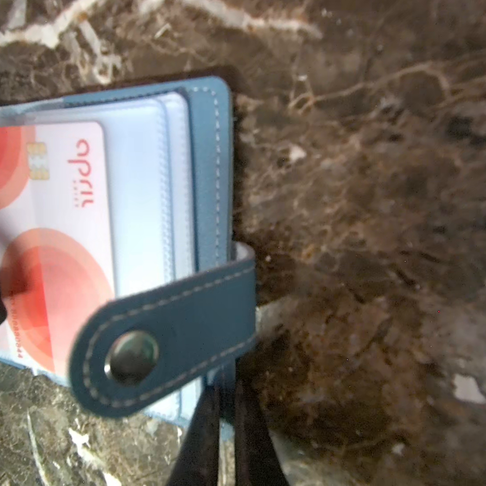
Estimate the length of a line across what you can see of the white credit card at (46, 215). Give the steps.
Actual size ≈ 8.6 cm
Edge pixels: (40, 124), (59, 375)
Apparent size = √((59 - 40)² + (375 - 124)²) = 252 px
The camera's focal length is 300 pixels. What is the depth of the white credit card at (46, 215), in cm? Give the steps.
Depth = focal length · actual size / apparent size = 300 · 8.6 / 252 = 10.2 cm
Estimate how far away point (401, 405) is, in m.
0.079
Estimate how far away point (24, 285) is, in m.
0.112
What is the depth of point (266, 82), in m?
0.078
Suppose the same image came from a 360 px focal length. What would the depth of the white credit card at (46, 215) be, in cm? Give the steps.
Depth = focal length · actual size / apparent size = 360 · 8.6 / 252 = 12.3 cm
